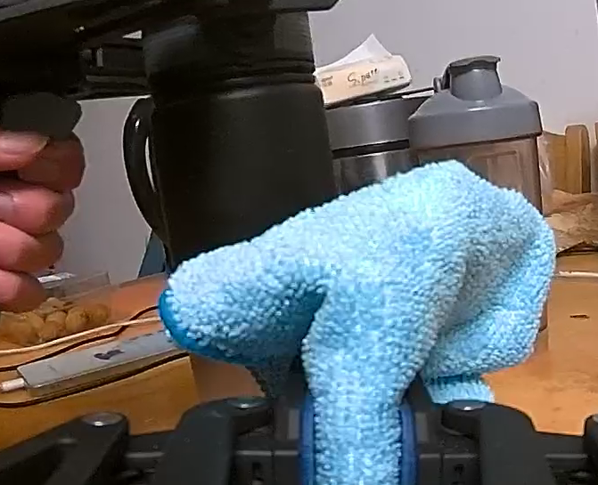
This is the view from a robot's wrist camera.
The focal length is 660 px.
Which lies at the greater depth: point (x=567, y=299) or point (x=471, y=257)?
Point (x=567, y=299).

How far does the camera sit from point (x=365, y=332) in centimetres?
10.3 cm.

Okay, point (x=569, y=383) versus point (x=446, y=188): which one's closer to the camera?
Point (x=446, y=188).

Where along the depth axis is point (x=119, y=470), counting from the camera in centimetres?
8.6 cm.

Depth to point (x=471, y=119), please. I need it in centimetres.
41.8 cm.

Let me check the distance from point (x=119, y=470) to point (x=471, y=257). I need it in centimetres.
6.7 cm.

